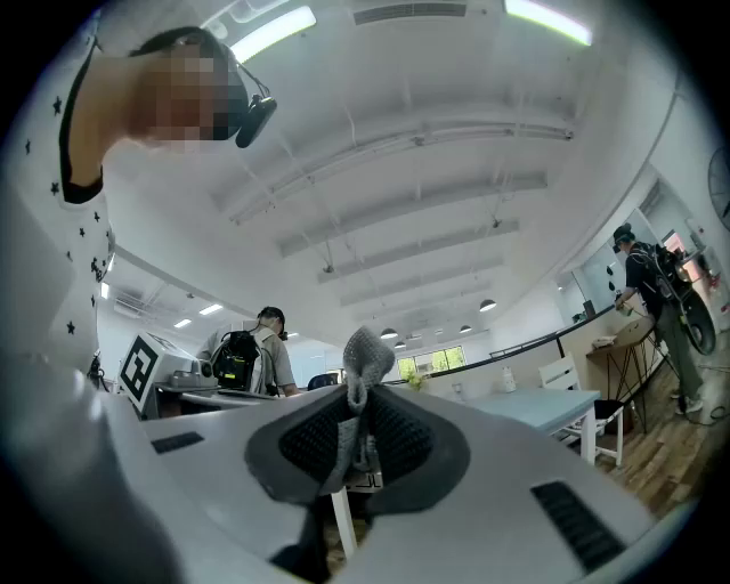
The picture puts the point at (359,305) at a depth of 5.49 m.
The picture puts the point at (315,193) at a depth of 2.28 m.
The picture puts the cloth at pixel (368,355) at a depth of 0.10 m.
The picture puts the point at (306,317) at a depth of 3.83 m.
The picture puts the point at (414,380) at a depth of 1.15 m.
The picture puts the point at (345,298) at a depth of 5.31 m.
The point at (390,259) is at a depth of 4.02 m.
